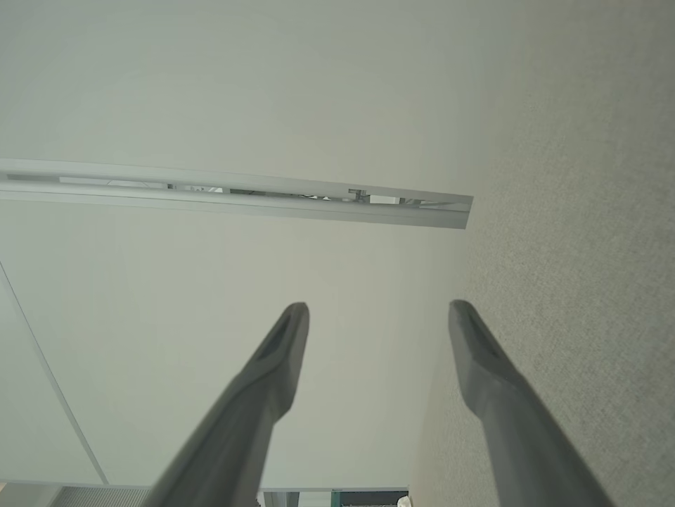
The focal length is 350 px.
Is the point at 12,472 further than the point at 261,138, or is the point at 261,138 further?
the point at 12,472

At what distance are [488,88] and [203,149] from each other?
1.716ft

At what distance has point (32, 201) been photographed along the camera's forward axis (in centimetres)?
72.9

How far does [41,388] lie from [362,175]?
973mm

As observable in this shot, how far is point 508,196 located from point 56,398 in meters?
1.170

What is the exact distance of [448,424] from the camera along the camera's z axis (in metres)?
0.362

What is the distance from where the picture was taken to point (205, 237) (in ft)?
2.453

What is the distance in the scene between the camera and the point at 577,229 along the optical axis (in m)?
0.168

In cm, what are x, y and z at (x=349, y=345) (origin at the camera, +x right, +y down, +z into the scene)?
(2.9, 22.5, 84.0)

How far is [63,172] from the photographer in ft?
2.288

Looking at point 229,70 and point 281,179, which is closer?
point 229,70

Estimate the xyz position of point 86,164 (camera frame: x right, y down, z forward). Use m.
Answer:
(-0.459, -0.162, 0.694)

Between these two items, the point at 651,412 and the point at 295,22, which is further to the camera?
the point at 295,22

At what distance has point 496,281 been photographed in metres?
0.264

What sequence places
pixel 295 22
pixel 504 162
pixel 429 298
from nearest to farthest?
pixel 504 162, pixel 295 22, pixel 429 298

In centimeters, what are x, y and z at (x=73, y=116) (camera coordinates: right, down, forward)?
(-45.7, -23.7, 66.1)

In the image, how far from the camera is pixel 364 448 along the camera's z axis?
989 millimetres

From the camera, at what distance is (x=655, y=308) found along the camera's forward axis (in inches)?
4.68

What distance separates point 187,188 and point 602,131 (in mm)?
702

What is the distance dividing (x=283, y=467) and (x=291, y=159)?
0.898 m

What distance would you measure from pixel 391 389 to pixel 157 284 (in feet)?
2.013

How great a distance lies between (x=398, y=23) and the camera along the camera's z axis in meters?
0.579

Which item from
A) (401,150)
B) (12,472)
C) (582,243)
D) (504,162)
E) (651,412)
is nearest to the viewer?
(651,412)
